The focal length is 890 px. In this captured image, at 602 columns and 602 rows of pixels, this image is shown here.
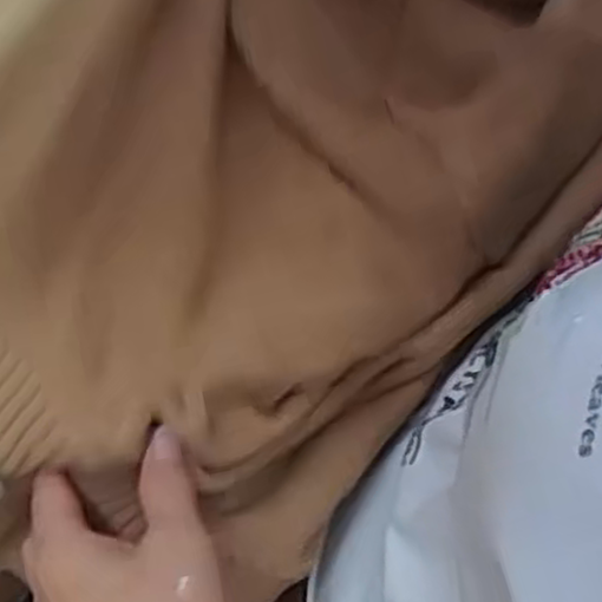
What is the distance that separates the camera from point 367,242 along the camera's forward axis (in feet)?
1.185

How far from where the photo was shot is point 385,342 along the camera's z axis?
0.371 metres

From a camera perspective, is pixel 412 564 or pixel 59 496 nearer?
pixel 412 564

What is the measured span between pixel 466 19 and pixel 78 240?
7.28 inches

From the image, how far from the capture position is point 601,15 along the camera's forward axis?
41.7 cm

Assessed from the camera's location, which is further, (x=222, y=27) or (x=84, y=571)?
(x=222, y=27)

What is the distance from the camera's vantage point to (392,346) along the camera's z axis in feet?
1.221

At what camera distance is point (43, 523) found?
0.319 metres

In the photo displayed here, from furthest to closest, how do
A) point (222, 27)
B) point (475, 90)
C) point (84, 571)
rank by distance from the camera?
point (475, 90), point (222, 27), point (84, 571)

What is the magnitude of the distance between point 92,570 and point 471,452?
0.447ft

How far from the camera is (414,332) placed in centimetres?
37.2

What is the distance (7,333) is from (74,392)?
3.7cm

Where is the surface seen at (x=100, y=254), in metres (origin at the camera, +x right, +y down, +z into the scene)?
(-0.081, -0.019, 0.355)

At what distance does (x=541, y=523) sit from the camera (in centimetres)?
19.0

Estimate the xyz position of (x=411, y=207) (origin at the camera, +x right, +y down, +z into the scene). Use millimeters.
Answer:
(42, -36, 357)

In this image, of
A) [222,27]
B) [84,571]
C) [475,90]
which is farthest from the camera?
[475,90]

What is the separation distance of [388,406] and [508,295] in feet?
0.219

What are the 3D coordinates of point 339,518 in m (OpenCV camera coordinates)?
(0.016, 0.091, 0.370)

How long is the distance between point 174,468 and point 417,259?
4.99 inches

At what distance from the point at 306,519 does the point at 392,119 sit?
0.165m

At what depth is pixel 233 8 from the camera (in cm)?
32.8

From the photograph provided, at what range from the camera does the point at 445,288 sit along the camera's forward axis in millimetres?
371

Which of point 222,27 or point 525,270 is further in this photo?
point 525,270
